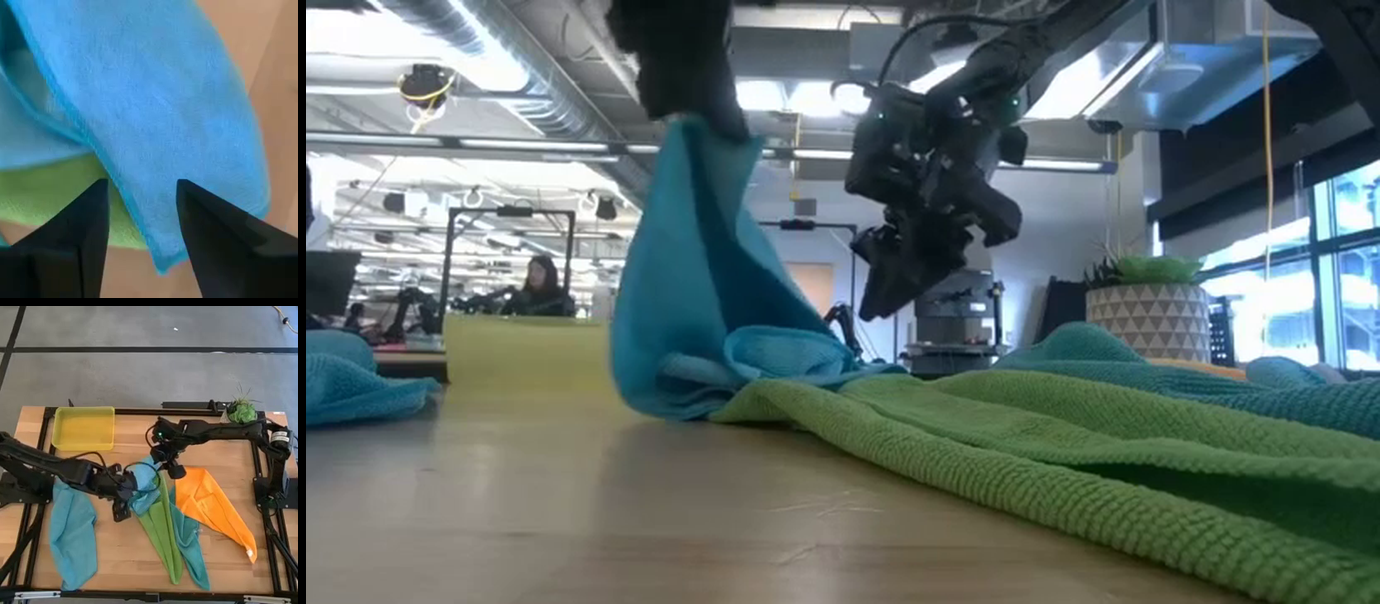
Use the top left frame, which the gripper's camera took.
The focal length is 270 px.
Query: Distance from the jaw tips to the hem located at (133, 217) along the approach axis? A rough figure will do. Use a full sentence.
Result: The approach-axis offset between the TCP and the hem located at (133, 217) is 0.03 meters.
